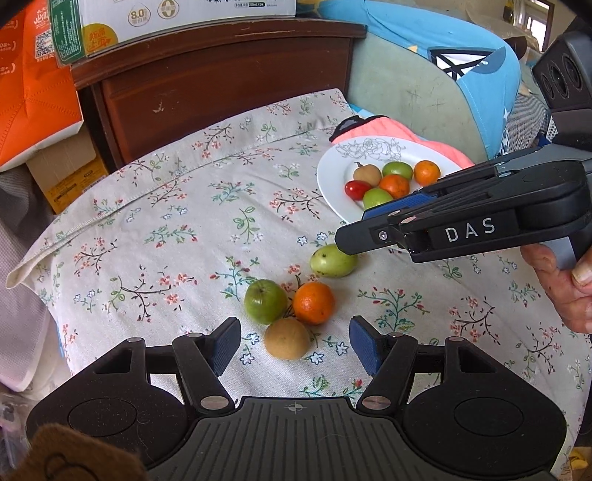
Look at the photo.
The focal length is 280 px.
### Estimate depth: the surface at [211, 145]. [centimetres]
32 centimetres.

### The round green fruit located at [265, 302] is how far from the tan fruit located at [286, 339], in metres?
0.03 metres.

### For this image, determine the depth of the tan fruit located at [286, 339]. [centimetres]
17 centimetres.

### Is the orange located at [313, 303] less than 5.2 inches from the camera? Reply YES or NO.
NO.

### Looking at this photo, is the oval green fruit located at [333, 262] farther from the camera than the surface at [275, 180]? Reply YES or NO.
NO.

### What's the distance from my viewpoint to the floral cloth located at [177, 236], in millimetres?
241 millimetres.

